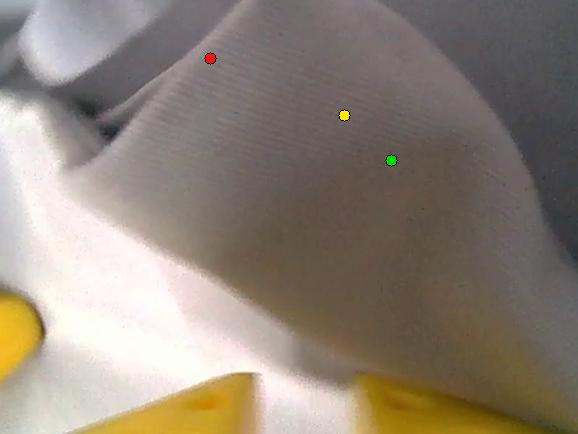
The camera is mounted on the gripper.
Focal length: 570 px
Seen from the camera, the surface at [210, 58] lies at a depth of 2.8 inches.
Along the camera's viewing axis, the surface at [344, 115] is 2.8 inches out.
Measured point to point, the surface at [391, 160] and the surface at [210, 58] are 1.1 inches apart.
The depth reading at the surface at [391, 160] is 2.9 inches.
